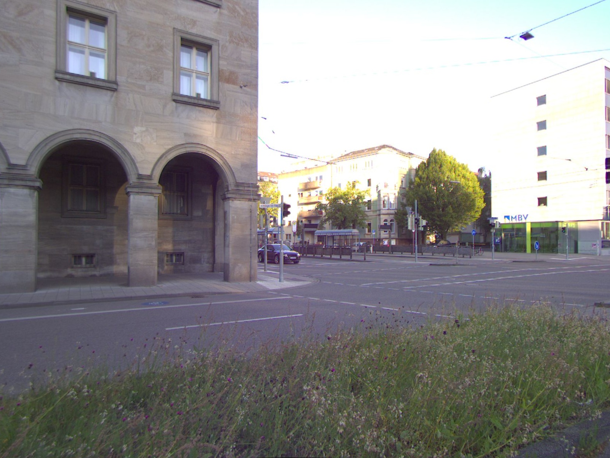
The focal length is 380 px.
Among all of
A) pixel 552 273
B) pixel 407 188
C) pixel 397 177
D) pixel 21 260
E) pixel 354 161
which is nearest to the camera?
pixel 21 260

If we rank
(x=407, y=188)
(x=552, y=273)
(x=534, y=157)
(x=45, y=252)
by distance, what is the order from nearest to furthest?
(x=45, y=252) → (x=552, y=273) → (x=534, y=157) → (x=407, y=188)

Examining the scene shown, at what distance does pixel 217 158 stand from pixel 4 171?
6.63 m

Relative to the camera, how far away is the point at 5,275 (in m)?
11.0

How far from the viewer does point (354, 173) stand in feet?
223

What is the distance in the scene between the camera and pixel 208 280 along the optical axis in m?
14.1

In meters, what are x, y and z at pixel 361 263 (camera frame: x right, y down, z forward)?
(3.81, 2.19, 25.21)

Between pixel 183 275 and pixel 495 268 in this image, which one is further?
pixel 495 268

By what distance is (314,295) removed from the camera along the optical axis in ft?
36.1

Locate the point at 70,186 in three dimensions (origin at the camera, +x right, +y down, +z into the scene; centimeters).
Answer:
(-955, -165, 1506)

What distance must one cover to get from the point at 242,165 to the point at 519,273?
13.4 m

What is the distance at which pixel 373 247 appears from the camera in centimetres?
4680

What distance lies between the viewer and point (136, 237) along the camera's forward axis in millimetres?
12881

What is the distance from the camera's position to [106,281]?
13.2 m

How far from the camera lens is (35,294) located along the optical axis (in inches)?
412

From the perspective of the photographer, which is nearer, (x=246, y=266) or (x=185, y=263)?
(x=246, y=266)

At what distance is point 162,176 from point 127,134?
13.9 feet

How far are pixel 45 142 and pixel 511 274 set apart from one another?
18633 mm

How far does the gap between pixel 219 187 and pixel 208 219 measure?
1.58 m

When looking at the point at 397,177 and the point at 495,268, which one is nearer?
the point at 495,268

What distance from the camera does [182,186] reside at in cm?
1735

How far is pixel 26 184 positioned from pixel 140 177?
3.28 meters

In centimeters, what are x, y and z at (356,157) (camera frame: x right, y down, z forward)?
(925, -1240, 6768)
